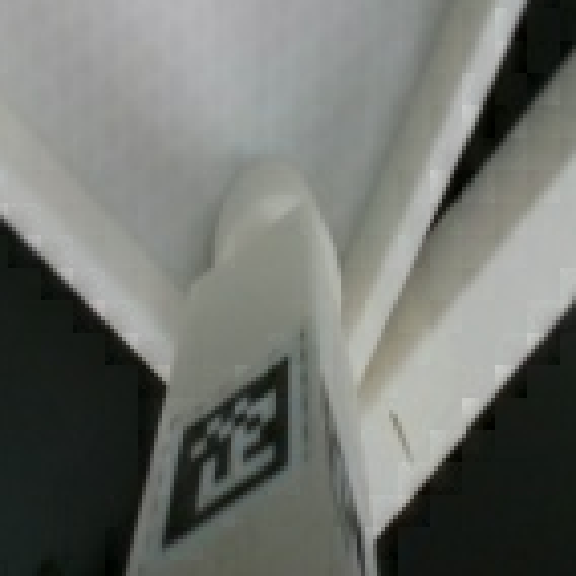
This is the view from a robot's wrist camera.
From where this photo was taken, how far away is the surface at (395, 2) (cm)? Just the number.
17.8
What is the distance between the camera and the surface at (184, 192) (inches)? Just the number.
7.1
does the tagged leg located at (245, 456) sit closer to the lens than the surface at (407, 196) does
yes
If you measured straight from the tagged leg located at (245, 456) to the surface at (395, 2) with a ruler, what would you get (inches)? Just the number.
4.2
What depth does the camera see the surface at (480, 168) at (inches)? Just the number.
7.5
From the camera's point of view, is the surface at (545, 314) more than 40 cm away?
no
